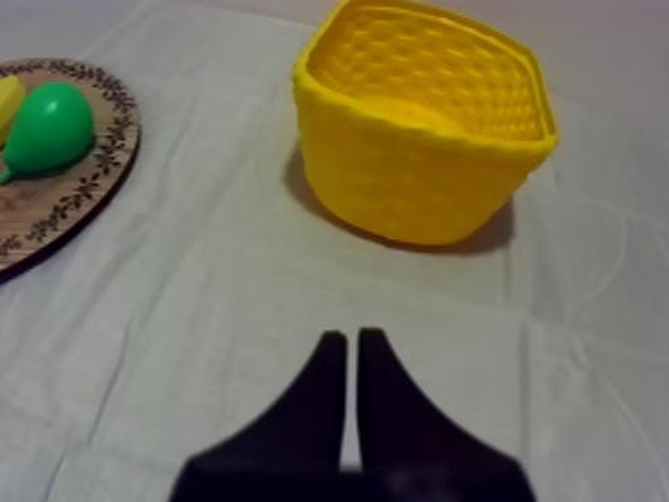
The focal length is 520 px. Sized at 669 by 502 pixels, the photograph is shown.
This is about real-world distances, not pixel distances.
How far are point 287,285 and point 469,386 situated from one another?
13.2 centimetres

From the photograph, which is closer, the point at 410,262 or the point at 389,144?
the point at 389,144

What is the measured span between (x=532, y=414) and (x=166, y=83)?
42.9 cm

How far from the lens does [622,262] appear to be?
1.328 ft

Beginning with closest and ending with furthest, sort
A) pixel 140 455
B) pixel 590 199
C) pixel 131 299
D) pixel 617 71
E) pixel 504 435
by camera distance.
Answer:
pixel 140 455, pixel 504 435, pixel 131 299, pixel 590 199, pixel 617 71

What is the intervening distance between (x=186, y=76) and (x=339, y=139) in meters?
0.253

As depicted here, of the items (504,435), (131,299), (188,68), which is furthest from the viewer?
(188,68)

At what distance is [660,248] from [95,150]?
511 millimetres

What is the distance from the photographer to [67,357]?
272 millimetres

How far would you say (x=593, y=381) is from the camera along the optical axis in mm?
317

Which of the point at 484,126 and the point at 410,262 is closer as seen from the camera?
the point at 410,262

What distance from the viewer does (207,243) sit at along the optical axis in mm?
347

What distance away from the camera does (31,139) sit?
33.7 centimetres

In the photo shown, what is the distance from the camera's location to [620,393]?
31.2cm

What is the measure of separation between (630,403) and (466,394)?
12.7 cm

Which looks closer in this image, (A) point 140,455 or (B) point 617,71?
(A) point 140,455

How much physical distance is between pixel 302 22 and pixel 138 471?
0.545 metres

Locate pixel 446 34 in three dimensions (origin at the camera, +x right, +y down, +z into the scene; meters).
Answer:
(0.102, -0.204, 0.448)

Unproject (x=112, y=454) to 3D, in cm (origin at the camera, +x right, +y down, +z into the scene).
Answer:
(-11.8, 10.6, 24.1)

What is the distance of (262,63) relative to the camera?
0.521m

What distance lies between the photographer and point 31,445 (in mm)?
232

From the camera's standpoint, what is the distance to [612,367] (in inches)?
12.85

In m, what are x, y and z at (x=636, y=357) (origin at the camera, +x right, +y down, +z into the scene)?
(0.225, 0.080, 0.336)
